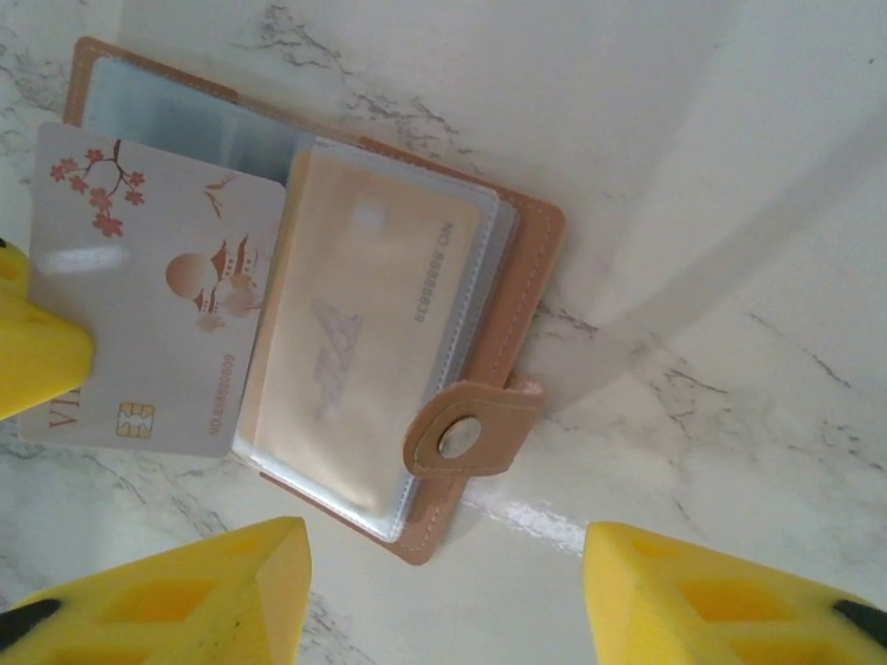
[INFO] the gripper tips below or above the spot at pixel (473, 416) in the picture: below
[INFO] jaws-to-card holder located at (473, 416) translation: right 0.005 meters, then up 0.009 meters, then forward 0.028 meters
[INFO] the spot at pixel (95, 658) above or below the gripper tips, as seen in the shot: below
